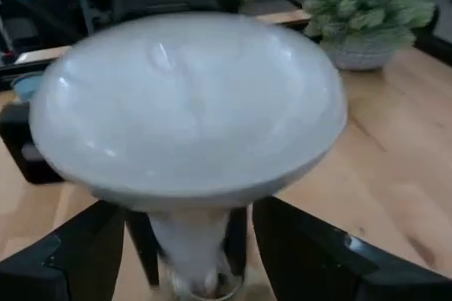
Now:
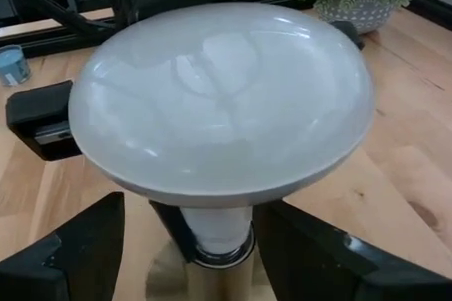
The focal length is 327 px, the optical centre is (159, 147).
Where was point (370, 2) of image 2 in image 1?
[375, 41]
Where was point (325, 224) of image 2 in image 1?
on the gripper
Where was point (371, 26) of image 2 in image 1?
[377, 63]
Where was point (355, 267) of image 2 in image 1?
on the gripper
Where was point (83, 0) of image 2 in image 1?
[99, 22]
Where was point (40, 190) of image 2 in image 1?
[57, 213]
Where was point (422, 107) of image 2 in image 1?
[424, 145]
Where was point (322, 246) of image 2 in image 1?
on the gripper
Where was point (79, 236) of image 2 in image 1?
on the gripper
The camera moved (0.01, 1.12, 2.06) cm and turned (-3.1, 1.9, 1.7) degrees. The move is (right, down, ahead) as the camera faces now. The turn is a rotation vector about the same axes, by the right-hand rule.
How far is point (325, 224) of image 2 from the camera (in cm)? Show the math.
In image 1: it moves with the camera, so can't triangulate
Depth: about 8.2 cm
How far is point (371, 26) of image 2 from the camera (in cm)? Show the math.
In image 1: (377, 63)
Lens distortion: small
Corrected for the turn = (377, 63) rotated by (3.1, -1.9, -1.7) degrees = (362, 40)
Shift in y = 40 - 26 = 14 px
Pixels from centre = 40 - 147 = -107 px
Depth = (focal length * move down - pixels from centre * move ahead) / shift = (327 * 1.12 - (-107) * 2.06) / 14 = (366.24 - (-220.42)) / 14 = 586.66 / 14 = 41.9 cm
